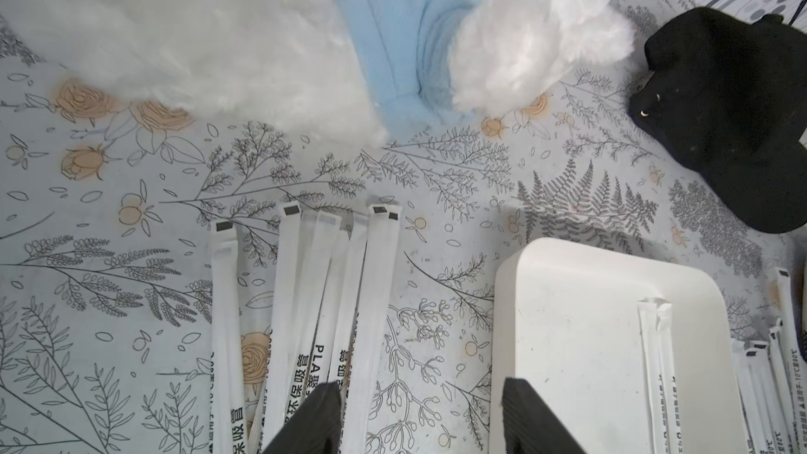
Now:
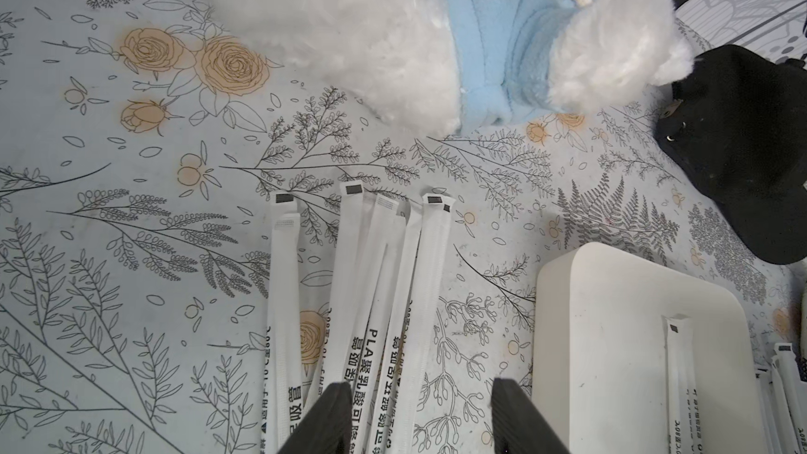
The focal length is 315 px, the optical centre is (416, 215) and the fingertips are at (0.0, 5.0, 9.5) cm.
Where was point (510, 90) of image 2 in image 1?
[428, 97]
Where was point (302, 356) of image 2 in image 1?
[246, 378]
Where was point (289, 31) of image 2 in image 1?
[157, 83]
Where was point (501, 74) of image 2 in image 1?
[414, 83]
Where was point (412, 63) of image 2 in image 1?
[308, 88]
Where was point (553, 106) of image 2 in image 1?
[463, 112]
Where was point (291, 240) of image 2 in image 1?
[230, 267]
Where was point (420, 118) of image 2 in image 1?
[341, 136]
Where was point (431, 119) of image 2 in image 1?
[353, 135]
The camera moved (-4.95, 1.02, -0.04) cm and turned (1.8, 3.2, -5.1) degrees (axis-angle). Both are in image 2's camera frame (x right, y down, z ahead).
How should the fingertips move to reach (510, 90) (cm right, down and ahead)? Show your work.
Match in image 1: (428, 97)
Lens distortion: small
With the camera's turn undone = (428, 97) rotated by (-1.8, -3.2, 5.1) degrees = (420, 109)
Shift in x = 420 - 510 = -90 px
Pixels from centre = 420 - 416 = 4 px
Depth = (focal length * move right - pixels from centre * move ahead) / shift = (315 * (-4.95) - 4 * (-0.04)) / (-90) = (-1559.25 - (-0.16)) / (-90) = -1559.09 / (-90) = 17.3 cm
Right of the camera: about 5.1 cm
Down from the camera: about -6.5 cm
Offset = (right, down, depth) - fingertips = (5.1, -6.5, 17.3) - (0.0, 5.0, 9.5) = (5.1, -11.5, 7.8) cm
If I closed now, would that point be between the fingertips? no
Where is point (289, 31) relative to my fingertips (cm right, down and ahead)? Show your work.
Match in image 1: (157, 83)
Lens distortion: small
With the camera's turn undone = (157, 83) rotated by (-1.8, -3.2, 5.1) degrees = (143, 65)
Shift in x = 143 - 289 = -146 px
Pixels from centre = 143 - 416 = -273 px
Depth = (focal length * move right - pixels from centre * move ahead) / shift = (315 * (-4.95) - (-273) * (-0.04)) / (-146) = (-1559.25 - 10.92) / (-146) = -1570.17 / (-146) = 10.8 cm
Right of the camera: about -4.4 cm
Down from the camera: about -5.9 cm
Offset = (right, down, depth) - fingertips = (-4.4, -5.9, 10.8) - (0.0, 5.0, 9.5) = (-4.4, -10.9, 1.3) cm
If I closed now, would that point be between the fingertips? no
